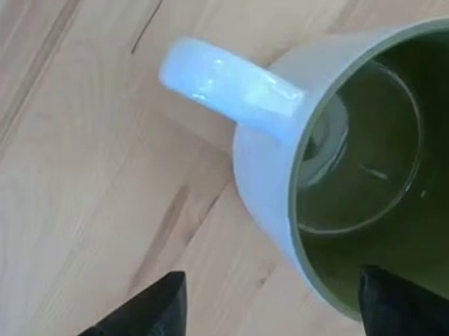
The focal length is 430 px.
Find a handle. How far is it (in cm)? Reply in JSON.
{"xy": [203, 72], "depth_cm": 11.6}
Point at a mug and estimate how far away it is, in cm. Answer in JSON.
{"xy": [407, 148], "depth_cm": 20.5}
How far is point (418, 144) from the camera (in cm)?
20.4
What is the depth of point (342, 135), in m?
0.204
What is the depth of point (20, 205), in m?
0.195
